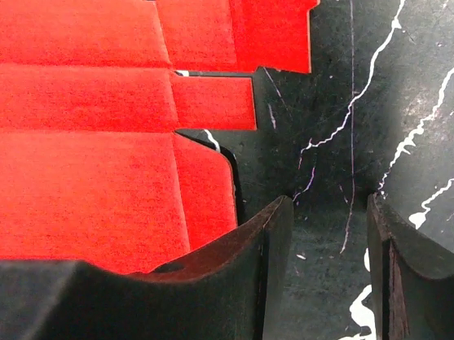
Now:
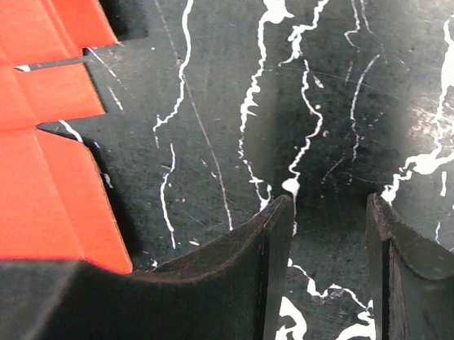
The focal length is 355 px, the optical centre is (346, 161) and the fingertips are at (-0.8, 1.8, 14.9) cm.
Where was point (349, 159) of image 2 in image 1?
out of view
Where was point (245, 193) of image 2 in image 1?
[371, 219]
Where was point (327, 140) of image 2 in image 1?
out of view
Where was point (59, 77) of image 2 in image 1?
[219, 88]
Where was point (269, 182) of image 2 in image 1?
[398, 213]
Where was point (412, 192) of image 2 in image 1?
out of view
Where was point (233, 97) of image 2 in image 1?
[394, 134]
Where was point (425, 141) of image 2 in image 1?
out of view
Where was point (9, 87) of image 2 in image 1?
[160, 88]
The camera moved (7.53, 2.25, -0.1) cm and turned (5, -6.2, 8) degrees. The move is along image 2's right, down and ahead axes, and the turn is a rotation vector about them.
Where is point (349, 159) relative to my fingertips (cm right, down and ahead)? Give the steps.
In image 1: out of view, so can't triangulate
Depth by eye ≈ 14.4 cm
Right of the camera = (x − centre x) × depth ÷ focal length = (349 − 346) × 14.4 ÷ 355 = 0.1 cm
Down from the camera = (y − centre y) × depth ÷ focal length = (159 − 161) × 14.4 ÷ 355 = -0.1 cm
From the fingertips = (right, down, depth) − fingertips = (0.1, -0.1, 14.4) − (-0.8, 1.8, 14.9) = (0.9, -1.9, -0.5) cm
Would the fingertips close on that exact spot? maybe
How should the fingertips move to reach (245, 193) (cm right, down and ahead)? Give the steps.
In image 1: (371, 219)
Lens distortion: small
With the camera's turn undone = (371, 219) rotated by (-5, 6.2, -8) degrees = (421, 245)
Parallax in x = 421 − 245 = 176 px
Pixels from centre = 421 − 346 = 75 px
Depth = (focal length × move right − pixels from centre × move ahead) ÷ parallax = (355 × 7.53 − 75 × (-0.1)) ÷ 176 = (2673.15 − (-7.5)) ÷ 176 = 2680.65 ÷ 176 = 15.2 cm
Right of the camera = (x − centre x) × depth ÷ focal length = (245 − 346) × 15.2 ÷ 355 = -4.3 cm
Down from the camera = (y − centre y) × depth ÷ focal length = (193 − 161) × 15.2 ÷ 355 = 1.4 cm
From the fingertips = (right, down, depth) − fingertips = (-4.3, 1.4, 15.2) − (-0.8, 1.8, 14.9) = (-3.5, -0.4, 0.3) cm
Would the fingertips close on that exact spot? maybe
